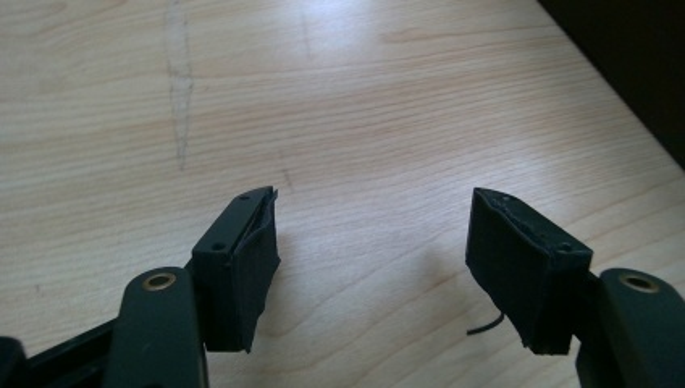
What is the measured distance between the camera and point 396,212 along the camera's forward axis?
124 mm

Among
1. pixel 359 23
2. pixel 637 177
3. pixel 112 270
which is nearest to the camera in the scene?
pixel 112 270

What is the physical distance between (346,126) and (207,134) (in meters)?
0.053

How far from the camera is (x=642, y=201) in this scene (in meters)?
0.130

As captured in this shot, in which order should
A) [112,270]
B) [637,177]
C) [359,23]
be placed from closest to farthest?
[112,270], [637,177], [359,23]

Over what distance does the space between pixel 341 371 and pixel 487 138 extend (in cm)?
10.1

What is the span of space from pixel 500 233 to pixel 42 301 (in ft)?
0.437

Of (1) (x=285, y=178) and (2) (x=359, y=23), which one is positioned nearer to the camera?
(1) (x=285, y=178)

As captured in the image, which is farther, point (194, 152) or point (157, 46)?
point (157, 46)

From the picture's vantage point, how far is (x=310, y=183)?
127 mm

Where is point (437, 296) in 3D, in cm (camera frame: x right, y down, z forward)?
(3.0, 3.3, 11.3)

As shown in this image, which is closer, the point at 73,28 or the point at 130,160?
the point at 130,160

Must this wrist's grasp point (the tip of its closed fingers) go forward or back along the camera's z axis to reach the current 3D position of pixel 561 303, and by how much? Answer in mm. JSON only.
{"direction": "back", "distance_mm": 47}

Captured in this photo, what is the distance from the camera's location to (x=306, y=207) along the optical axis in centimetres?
12.3

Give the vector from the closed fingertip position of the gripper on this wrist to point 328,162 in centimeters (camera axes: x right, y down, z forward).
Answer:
(-1.5, -1.9, 1.8)

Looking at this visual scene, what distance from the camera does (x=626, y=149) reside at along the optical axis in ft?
0.459

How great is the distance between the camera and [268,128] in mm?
136

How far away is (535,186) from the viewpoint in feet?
0.430

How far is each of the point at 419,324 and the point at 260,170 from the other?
2.97 inches

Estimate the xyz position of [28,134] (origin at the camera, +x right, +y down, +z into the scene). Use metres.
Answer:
(-0.118, -0.022, 0.130)

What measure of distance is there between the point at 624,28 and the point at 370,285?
0.476ft

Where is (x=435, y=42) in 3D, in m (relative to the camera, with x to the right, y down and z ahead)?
(0.042, -0.069, 0.159)

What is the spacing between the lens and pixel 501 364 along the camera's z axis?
105mm

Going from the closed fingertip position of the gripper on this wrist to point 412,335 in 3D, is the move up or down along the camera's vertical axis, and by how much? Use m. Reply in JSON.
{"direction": "down", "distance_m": 0.036}

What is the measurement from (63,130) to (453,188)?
0.486ft

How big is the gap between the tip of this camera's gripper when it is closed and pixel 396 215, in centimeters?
1.4

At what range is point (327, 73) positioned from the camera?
0.489ft
